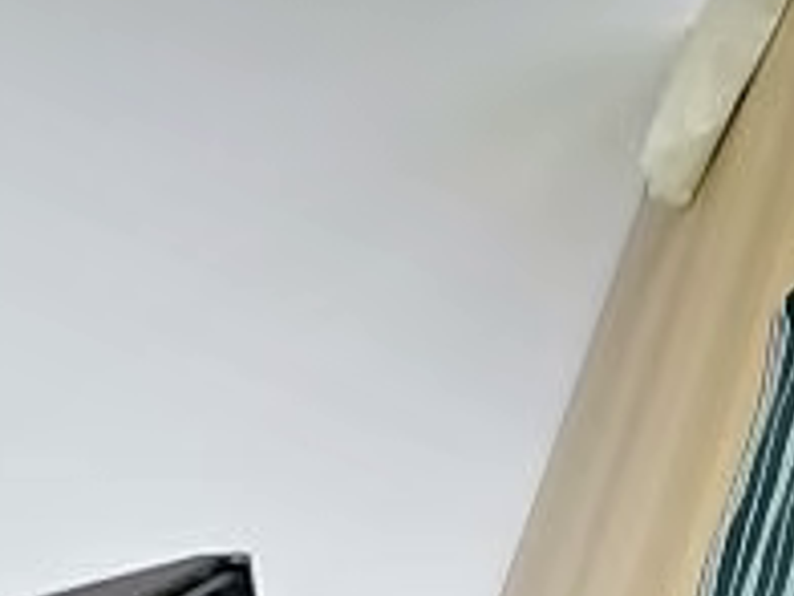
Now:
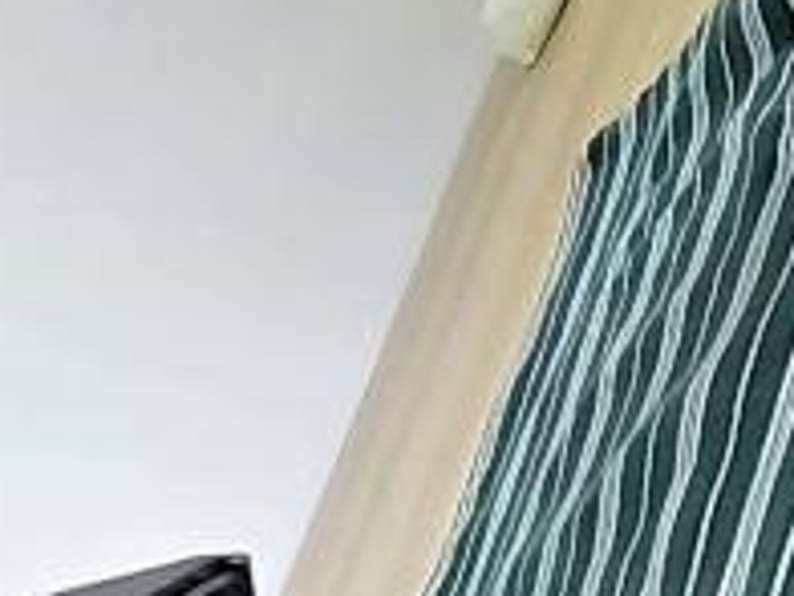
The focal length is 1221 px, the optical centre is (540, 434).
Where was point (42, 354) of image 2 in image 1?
[247, 497]
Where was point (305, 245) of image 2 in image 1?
[481, 383]
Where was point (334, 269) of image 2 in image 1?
[508, 405]
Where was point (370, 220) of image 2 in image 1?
[540, 357]
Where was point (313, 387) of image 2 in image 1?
[493, 518]
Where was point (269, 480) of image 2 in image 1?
out of view
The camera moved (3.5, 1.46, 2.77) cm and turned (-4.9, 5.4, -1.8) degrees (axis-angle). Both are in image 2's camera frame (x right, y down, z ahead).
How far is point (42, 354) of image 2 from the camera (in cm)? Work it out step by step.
In image 1: (247, 497)
Lens distortion: small
With the camera's turn undone = (247, 497) rotated by (4.9, -5.4, 1.8) degrees = (122, 381)
Parallax in x = 122 - 42 = 80 px
Pixels from centre = 122 - 540 = -418 px
Depth = (focal length * move right - pixels from centre * move ahead) / parallax = (1221 * 3.5 - (-418) * 2.77) / 80 = (4273.5 - (-1157.86)) / 80 = 5431.36 / 80 = 67.9 cm
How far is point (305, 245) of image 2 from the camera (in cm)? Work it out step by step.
In image 1: (481, 383)
Lens distortion: small
With the camera's turn undone = (481, 383) rotated by (4.9, -5.4, 1.8) degrees = (367, 273)
Parallax in x = 367 - 305 = 62 px
Pixels from centre = 367 - 540 = -173 px
Depth = (focal length * move right - pixels from centre * move ahead) / parallax = (1221 * 3.5 - (-173) * 2.77) / 62 = (4273.5 - (-479.21)) / 62 = 4752.71 / 62 = 76.7 cm
